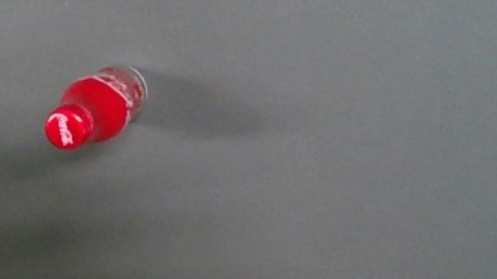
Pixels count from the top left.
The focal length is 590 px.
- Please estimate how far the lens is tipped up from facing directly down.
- ~12 deg.
